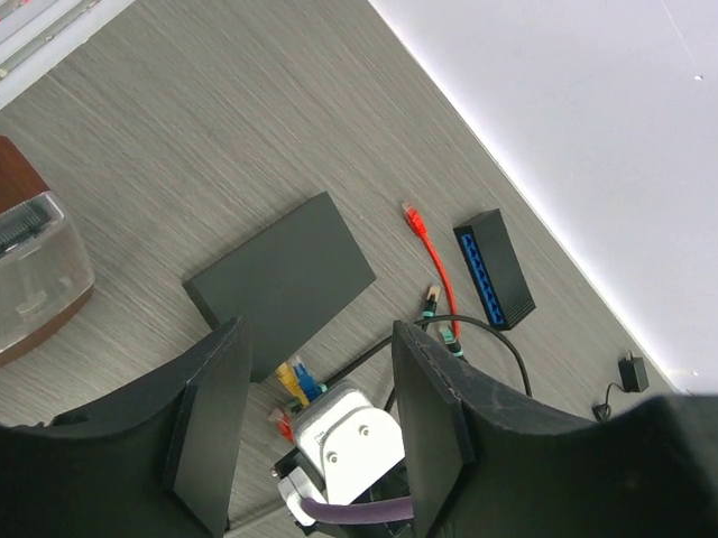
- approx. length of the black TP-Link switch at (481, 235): 6in
